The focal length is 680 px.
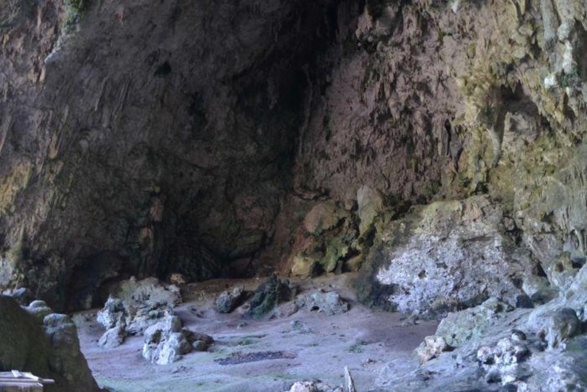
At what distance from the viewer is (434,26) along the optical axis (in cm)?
2025

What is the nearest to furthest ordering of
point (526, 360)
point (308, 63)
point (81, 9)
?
point (526, 360) < point (81, 9) < point (308, 63)

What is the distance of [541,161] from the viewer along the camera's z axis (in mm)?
18578

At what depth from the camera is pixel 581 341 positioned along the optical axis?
10.8m

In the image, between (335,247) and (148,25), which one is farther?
(335,247)

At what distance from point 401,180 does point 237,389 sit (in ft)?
42.2

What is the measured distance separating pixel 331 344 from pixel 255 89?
12.0 metres

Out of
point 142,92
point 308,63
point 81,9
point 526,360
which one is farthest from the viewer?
point 308,63

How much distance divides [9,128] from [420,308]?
12.9 metres

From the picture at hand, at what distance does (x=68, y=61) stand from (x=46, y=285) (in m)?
6.69

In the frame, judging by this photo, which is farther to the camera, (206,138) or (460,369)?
(206,138)

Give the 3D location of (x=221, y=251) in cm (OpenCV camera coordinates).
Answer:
(-272, 210, 2562)

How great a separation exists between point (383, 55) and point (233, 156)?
22.4ft

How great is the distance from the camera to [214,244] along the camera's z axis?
84.1 ft

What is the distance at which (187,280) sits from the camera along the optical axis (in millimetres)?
23906

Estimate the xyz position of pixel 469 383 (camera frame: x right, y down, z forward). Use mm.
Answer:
(2827, 3008, 10961)

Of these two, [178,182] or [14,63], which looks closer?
[14,63]

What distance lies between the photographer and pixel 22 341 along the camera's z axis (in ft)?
32.1

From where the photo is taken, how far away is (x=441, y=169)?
23.3 meters

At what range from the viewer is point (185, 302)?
21.5 m

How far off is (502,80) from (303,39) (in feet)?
32.8

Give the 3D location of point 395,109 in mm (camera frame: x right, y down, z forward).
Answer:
(3447, -2928, 23047)

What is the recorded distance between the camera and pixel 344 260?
23.3 m
